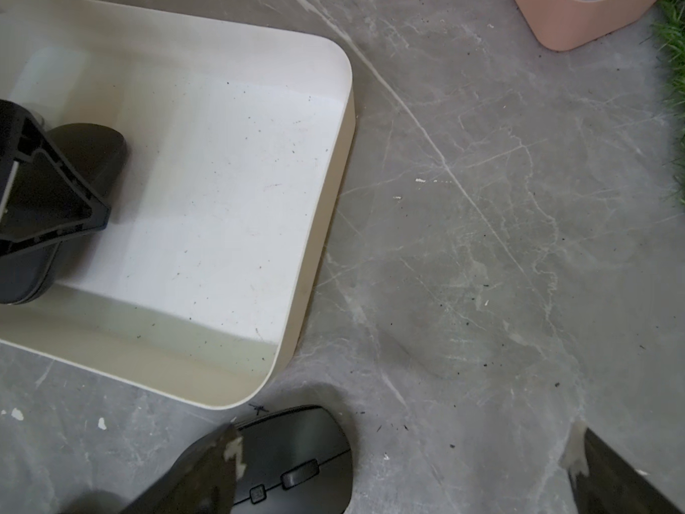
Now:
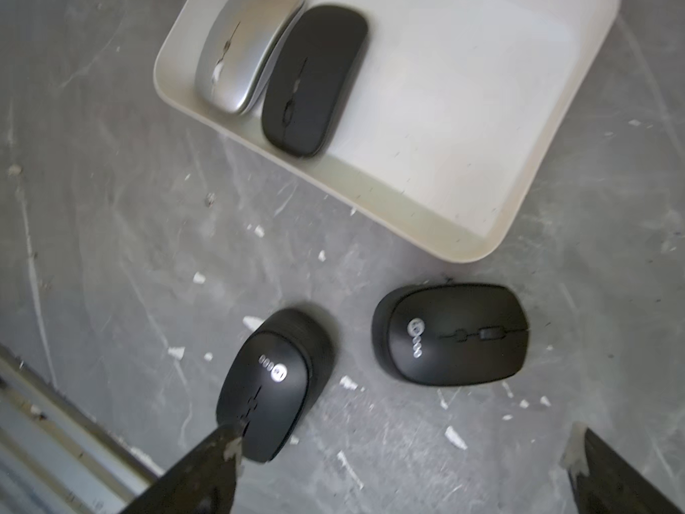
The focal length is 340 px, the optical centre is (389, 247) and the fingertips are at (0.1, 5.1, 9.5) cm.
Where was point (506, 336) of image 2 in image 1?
[320, 471]
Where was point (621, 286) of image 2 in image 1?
[446, 360]
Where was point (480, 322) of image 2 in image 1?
[286, 464]
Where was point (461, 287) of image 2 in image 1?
[264, 423]
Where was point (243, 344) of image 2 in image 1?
out of view
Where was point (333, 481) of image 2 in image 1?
out of view
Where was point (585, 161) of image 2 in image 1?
[380, 231]
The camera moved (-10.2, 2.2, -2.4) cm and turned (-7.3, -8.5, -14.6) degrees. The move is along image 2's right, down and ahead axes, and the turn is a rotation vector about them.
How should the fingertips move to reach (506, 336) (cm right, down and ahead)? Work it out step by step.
In image 1: (320, 471)
Lens distortion: small
With the camera's turn undone = (320, 471) rotated by (7.3, 8.5, 14.6) degrees = (330, 393)
Shift in x = 330 - 506 = -176 px
Pixels from centre = 330 - 389 = -59 px
Depth = (focal length × move right - pixels from centre × move ahead) / shift = (340 × (-10.2) - (-59) × (-2.4)) / (-176) = (-3468 - 141.6) / (-176) = -3609.6 / (-176) = 20.5 cm
Right of the camera ≈ 7.0 cm
Down from the camera ≈ 5.0 cm
Offset = (right, down, depth) - fingertips = (7.0, 5.0, 20.5) - (0.1, 5.1, 9.5) = (6.9, -0.1, 11.0) cm
If I closed now, would that point be between the fingertips? no
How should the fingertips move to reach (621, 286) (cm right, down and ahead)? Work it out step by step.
In image 1: (446, 360)
Lens distortion: small
With the camera's turn undone = (446, 360) rotated by (7.3, 8.5, 14.6) degrees = (471, 333)
Shift in x = 471 - 621 = -150 px
Pixels from centre = 471 - 389 = 82 px
Depth = (focal length × move right - pixels from centre × move ahead) / shift = (340 × (-10.2) - 82 × (-2.4)) / (-150) = (-3468 - (-196.8)) / (-150) = -3271.2 / (-150) = 21.8 cm
Right of the camera ≈ 14.9 cm
Down from the camera ≈ 2.3 cm
Offset = (right, down, depth) - fingertips = (14.9, 2.3, 21.8) - (0.1, 5.1, 9.5) = (14.8, -2.8, 12.3) cm
If I closed now, would that point be between the fingertips? no
